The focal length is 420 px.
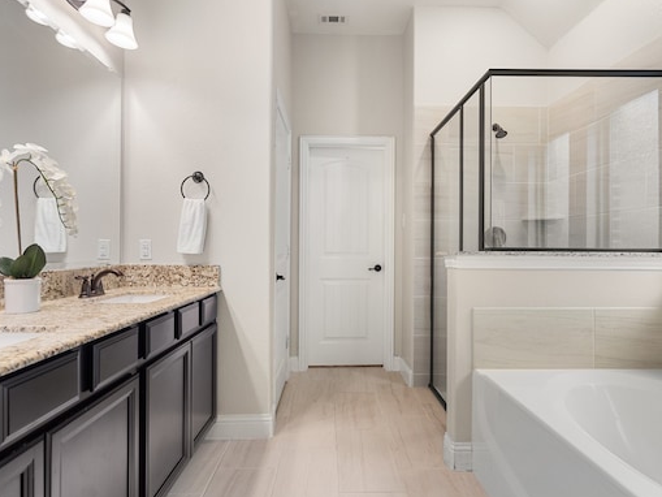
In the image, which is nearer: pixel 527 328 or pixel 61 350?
pixel 61 350

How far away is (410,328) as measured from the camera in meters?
3.34

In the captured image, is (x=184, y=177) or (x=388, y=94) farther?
(x=388, y=94)

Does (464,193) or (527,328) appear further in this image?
(464,193)

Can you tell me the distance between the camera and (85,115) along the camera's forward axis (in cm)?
208

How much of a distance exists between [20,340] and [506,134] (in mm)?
2315

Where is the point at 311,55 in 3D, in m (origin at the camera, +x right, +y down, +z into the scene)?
(-0.17, -1.68, 3.64)

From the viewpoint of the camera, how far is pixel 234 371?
2.40m

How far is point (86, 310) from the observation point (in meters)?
1.57

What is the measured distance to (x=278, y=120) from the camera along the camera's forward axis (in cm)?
286

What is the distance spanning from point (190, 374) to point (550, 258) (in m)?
1.78

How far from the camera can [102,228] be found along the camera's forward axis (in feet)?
7.36

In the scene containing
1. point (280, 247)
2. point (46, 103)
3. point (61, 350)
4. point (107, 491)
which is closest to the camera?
point (61, 350)

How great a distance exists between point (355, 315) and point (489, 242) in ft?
6.08

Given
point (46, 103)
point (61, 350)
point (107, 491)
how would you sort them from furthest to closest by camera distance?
point (46, 103) > point (107, 491) > point (61, 350)

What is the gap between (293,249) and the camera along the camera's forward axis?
364 cm

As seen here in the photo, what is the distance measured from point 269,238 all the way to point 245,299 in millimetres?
371

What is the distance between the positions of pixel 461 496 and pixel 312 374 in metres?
1.90

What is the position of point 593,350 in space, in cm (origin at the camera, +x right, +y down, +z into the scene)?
(124, 48, 199)

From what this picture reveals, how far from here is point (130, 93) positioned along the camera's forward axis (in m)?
2.40

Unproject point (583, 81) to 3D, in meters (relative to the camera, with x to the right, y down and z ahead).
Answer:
(1.33, -0.88, 2.18)

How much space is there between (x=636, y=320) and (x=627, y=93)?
1157mm

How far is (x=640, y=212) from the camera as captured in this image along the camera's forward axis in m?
2.10
